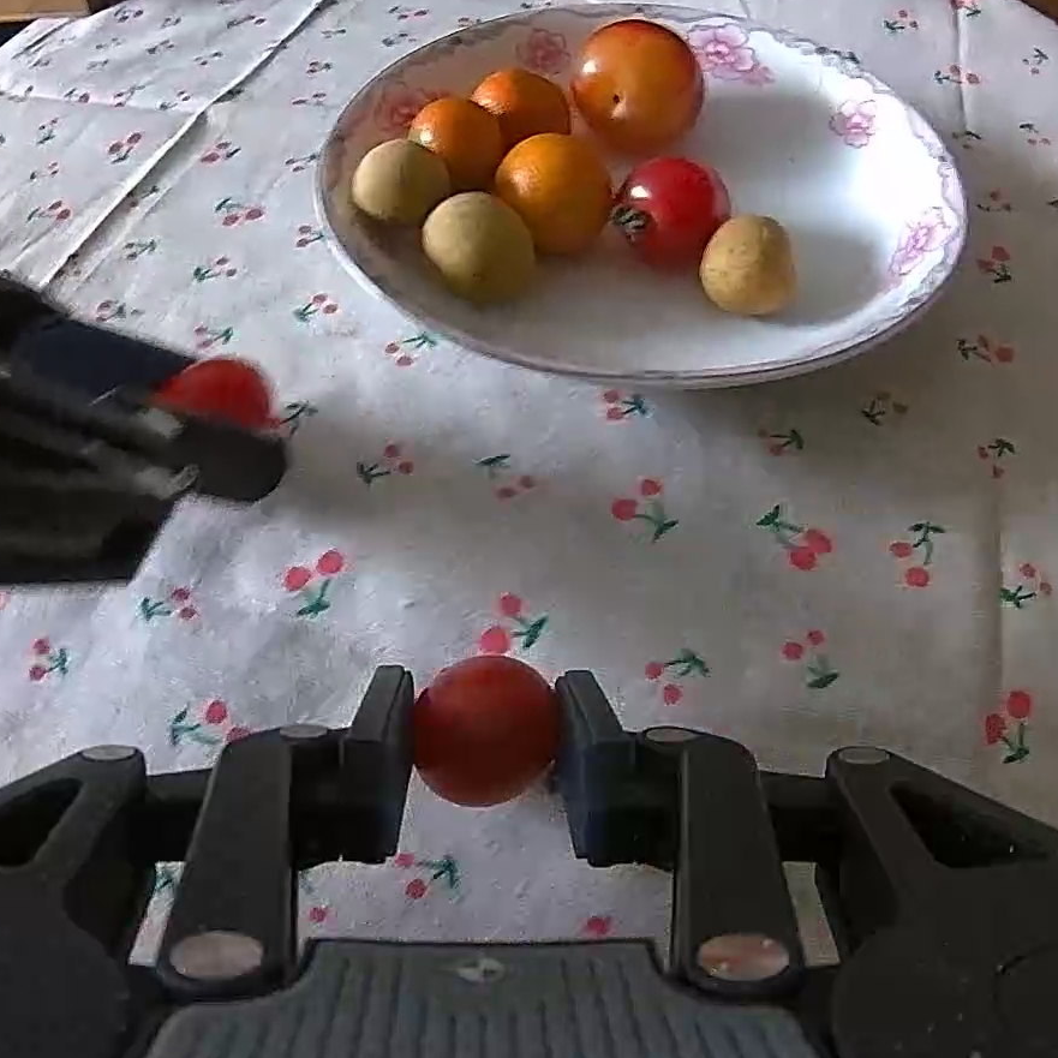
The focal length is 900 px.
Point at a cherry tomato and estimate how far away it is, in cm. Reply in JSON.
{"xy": [668, 210], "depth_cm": 21.4}
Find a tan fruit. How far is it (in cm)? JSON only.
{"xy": [748, 275], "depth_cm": 20.3}
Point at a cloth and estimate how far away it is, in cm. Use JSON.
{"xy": [1015, 547], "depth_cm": 18.0}
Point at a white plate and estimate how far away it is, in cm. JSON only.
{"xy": [808, 139], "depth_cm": 25.5}
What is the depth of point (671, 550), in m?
0.19
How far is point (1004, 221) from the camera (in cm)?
24.4
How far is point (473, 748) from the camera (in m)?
0.13
